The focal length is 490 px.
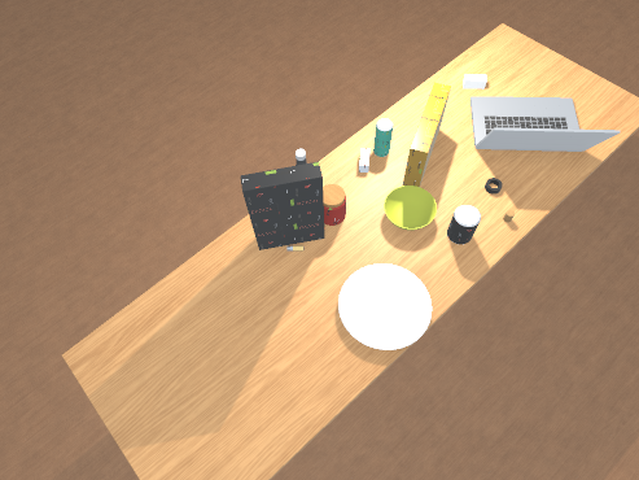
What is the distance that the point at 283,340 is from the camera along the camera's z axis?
1.346m

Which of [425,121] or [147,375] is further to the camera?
[425,121]

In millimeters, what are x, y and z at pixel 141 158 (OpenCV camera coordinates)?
(-961, -438, 2590)

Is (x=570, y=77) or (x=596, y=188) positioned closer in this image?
(x=570, y=77)

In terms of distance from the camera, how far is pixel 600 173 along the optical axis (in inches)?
96.41

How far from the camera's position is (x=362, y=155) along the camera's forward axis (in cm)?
161.0

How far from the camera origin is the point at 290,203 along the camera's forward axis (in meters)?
1.300

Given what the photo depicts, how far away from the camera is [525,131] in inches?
56.67

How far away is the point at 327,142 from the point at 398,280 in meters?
1.361

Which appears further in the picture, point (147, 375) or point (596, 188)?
point (596, 188)

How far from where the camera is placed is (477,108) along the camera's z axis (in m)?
1.725

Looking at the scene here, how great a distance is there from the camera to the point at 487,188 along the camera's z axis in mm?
1556

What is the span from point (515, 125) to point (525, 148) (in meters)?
0.107

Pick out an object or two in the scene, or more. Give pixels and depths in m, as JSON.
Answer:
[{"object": "can", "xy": [463, 223], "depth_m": 1.386}, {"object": "box", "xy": [285, 205], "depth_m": 1.306}, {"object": "laptop", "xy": [532, 117], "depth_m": 1.695}, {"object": "plate", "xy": [385, 306], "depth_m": 1.383}]

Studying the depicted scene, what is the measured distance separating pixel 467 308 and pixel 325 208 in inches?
39.28

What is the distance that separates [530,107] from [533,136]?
289 mm

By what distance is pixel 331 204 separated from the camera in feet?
4.680

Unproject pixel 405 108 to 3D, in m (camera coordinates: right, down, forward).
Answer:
(0.303, -0.467, 1.753)
